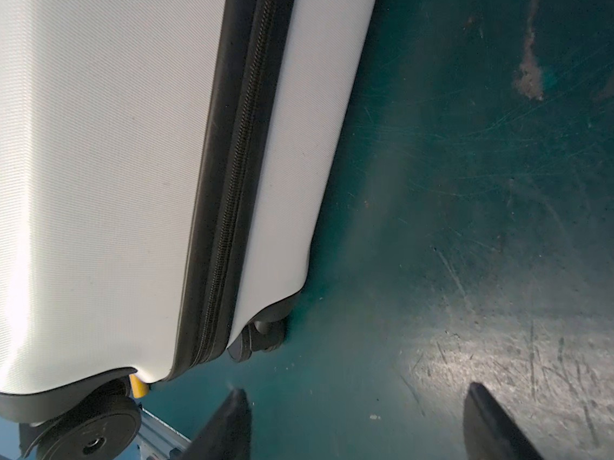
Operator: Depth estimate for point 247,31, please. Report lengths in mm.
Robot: Roughly 173 mm from the viewpoint.
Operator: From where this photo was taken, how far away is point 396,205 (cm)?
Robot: Estimated at 25.5 cm.
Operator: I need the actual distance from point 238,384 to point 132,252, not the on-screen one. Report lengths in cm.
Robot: Roughly 31.6 cm in a straight line.
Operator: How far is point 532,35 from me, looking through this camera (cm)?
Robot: Looks like 17.3 cm.
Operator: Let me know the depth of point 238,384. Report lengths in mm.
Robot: Point 238,384 sits about 470 mm away.
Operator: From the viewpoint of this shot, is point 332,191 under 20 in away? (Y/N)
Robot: Y.
